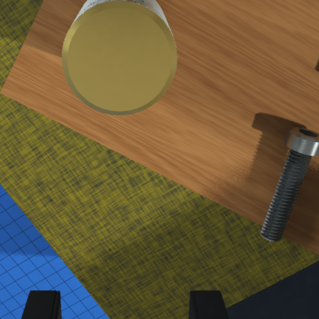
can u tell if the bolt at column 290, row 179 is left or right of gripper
right
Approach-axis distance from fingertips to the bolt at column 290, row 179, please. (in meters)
0.335 m
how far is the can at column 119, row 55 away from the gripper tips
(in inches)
10.0 in
